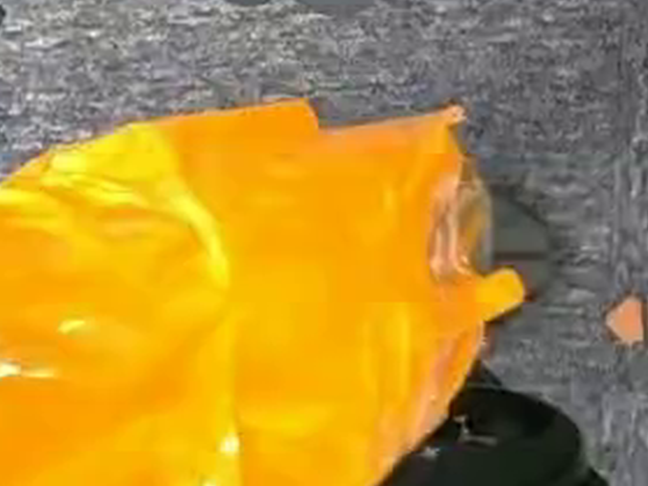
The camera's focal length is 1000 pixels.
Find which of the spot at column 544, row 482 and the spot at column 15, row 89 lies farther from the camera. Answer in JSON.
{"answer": "spot at column 15, row 89"}
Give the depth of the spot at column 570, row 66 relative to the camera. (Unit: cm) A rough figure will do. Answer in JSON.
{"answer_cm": 68}
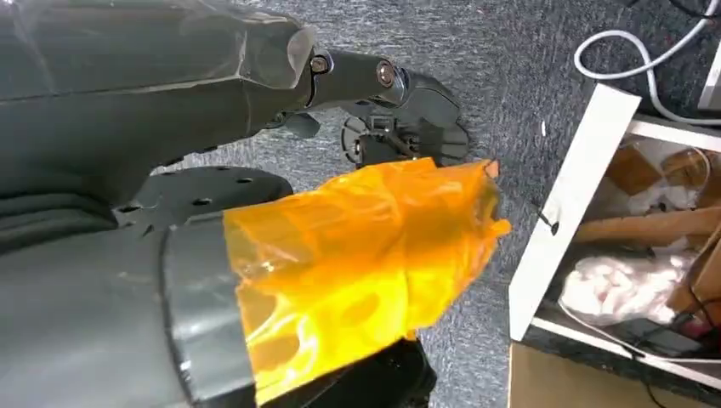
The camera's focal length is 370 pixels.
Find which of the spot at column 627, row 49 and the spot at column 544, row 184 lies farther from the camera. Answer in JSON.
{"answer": "spot at column 544, row 184"}
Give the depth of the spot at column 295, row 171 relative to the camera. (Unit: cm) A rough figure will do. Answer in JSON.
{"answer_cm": 78}
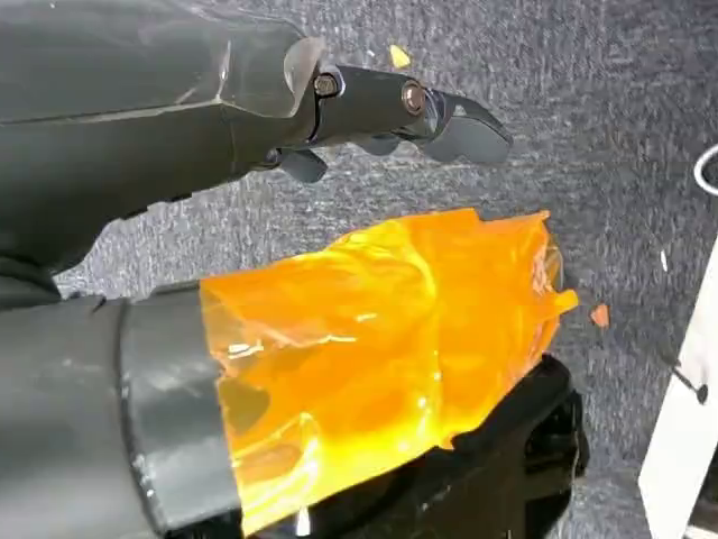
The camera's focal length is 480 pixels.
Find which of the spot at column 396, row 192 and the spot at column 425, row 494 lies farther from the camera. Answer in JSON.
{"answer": "spot at column 396, row 192"}
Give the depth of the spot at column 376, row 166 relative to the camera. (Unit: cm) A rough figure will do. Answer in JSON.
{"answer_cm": 73}
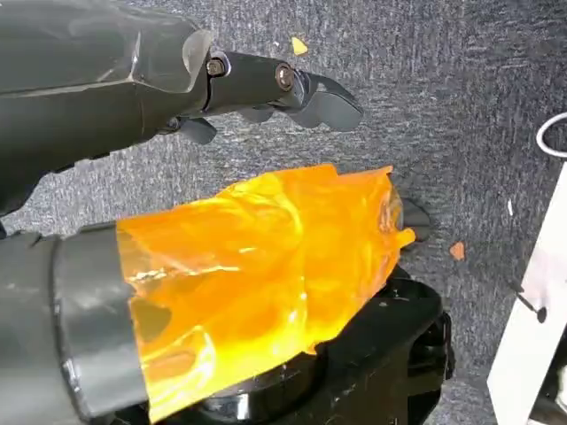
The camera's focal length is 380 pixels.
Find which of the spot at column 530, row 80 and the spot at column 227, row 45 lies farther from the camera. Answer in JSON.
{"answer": "spot at column 227, row 45"}
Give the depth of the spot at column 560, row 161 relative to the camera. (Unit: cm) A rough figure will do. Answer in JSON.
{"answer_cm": 59}
